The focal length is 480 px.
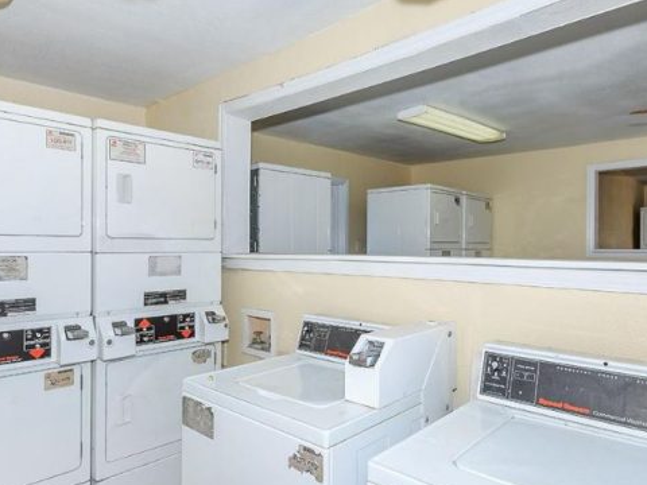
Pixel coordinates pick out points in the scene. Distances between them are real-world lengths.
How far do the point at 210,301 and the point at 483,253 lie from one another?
3.81 meters

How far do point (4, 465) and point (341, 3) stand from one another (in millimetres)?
2383

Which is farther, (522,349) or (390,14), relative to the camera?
(390,14)

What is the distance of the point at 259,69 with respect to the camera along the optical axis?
2678mm

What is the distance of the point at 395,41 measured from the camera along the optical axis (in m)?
2.03

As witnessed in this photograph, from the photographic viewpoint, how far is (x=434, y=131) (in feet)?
14.4

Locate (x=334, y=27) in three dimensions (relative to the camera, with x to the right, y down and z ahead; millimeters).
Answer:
(50, -1015, 2281)

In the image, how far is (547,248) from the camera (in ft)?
17.6

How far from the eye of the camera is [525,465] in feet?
3.93

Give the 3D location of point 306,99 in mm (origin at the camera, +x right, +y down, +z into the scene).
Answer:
(-93, -756, 2536)

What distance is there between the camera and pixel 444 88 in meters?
3.24

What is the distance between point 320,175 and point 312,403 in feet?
7.69

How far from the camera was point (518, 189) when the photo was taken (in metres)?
5.54

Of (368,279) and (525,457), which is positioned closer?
(525,457)

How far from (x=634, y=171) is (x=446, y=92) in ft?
11.7

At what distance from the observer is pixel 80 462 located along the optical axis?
6.86 feet

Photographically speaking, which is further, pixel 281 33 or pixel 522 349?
pixel 281 33

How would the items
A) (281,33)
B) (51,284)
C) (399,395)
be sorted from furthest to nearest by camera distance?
(281,33) > (51,284) > (399,395)

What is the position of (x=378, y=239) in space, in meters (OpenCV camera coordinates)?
(0.54, -0.03, 4.93)

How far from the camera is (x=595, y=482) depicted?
1.13 m

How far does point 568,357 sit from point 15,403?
2054mm

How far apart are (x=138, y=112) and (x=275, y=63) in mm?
1629

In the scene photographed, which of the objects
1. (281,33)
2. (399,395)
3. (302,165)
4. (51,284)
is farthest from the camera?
(302,165)
